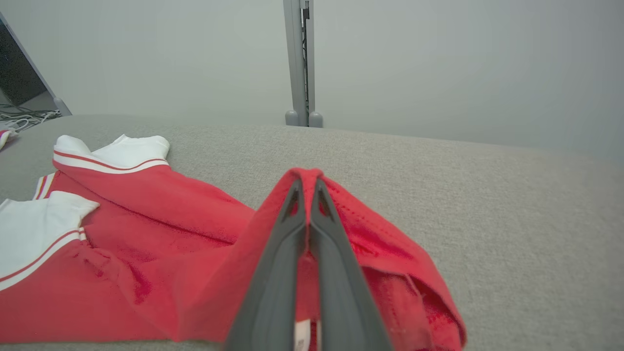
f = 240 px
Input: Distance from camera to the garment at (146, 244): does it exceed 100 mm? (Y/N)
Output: Y.
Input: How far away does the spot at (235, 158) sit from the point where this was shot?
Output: 301 mm.
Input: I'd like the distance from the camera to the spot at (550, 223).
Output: 210 mm.
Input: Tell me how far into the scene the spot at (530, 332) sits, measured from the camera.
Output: 144 mm.
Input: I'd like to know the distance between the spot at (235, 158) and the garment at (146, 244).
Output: 139 mm.
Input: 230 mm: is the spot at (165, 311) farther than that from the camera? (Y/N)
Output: N.
